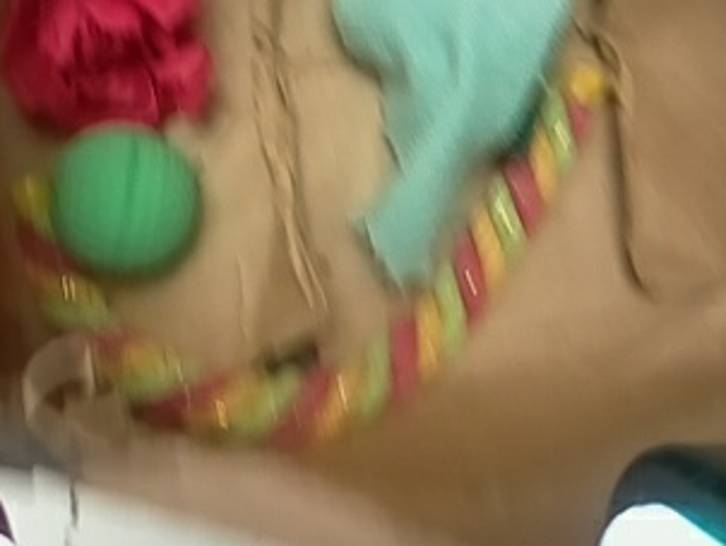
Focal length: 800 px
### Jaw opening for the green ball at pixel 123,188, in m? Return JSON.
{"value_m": 0.040}

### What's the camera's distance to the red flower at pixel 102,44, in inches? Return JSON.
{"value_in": 8.3}

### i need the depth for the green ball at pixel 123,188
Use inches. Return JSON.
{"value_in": 8.5}

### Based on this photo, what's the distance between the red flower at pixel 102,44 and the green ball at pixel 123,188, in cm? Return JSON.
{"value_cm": 3.9}

